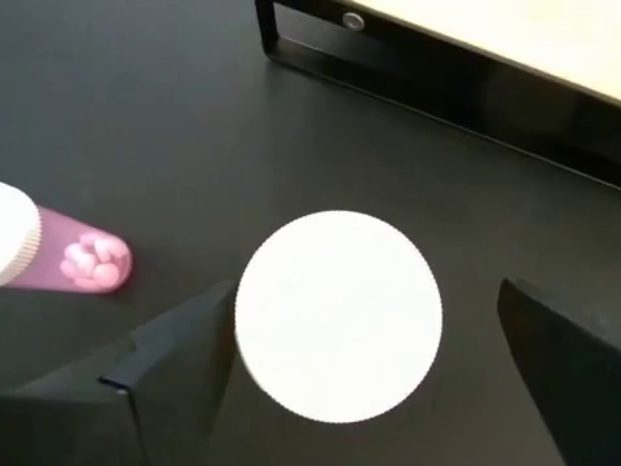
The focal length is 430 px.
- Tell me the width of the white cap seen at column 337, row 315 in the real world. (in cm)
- 4.2 cm
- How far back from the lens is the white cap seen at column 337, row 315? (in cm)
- 8.6 cm
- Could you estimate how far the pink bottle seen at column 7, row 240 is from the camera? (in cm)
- 9.6 cm
